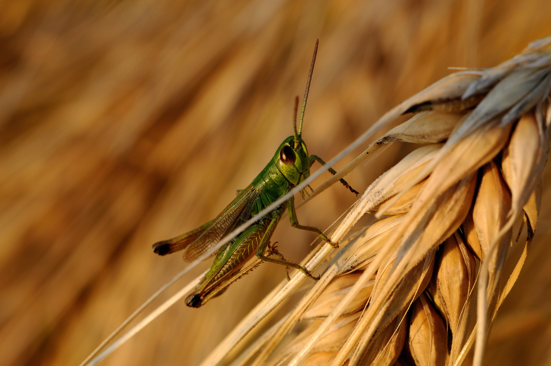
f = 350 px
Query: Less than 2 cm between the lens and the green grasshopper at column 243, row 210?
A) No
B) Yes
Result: A) No
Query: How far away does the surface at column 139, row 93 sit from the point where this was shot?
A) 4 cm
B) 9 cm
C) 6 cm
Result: A) 4 cm
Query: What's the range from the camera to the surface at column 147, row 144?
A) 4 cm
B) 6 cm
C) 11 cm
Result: A) 4 cm
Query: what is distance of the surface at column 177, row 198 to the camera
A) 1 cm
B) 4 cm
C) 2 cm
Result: B) 4 cm
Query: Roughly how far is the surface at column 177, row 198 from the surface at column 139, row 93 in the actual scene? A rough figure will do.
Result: 1 cm
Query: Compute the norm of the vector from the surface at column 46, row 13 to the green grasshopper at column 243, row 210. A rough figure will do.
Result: 3 cm
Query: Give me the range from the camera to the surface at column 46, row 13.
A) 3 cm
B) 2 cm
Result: A) 3 cm
